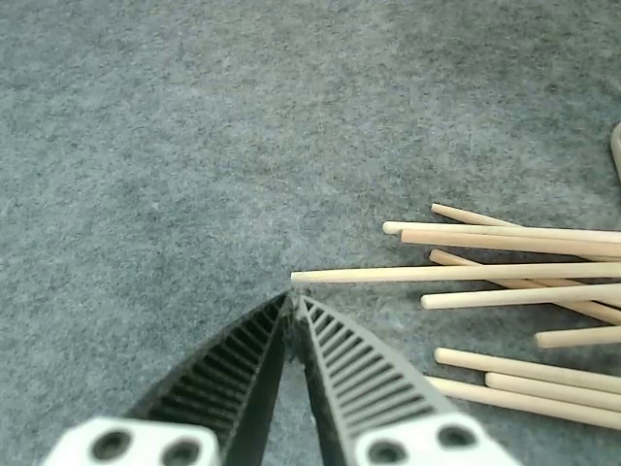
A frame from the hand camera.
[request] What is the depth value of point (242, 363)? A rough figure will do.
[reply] 10 cm.
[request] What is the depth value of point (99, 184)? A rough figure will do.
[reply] 23 cm.
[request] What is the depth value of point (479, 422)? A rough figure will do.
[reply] 16 cm.
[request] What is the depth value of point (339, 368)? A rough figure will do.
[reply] 10 cm.
